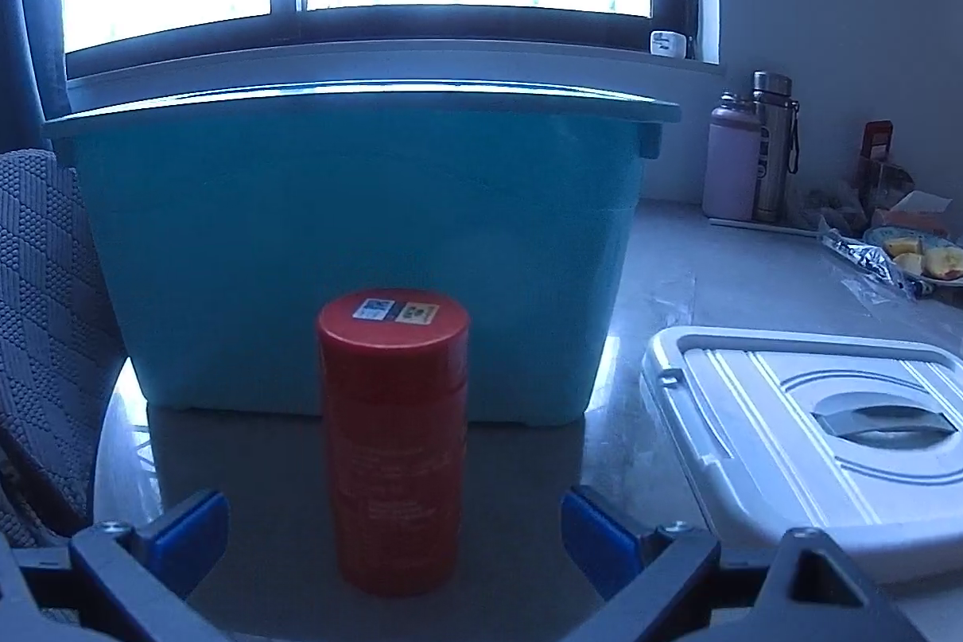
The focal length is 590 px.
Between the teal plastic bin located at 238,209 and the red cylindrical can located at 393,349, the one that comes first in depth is the red cylindrical can.
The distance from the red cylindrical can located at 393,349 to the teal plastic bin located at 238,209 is 13.2 cm.
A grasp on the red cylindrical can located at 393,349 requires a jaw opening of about 4.7 cm.
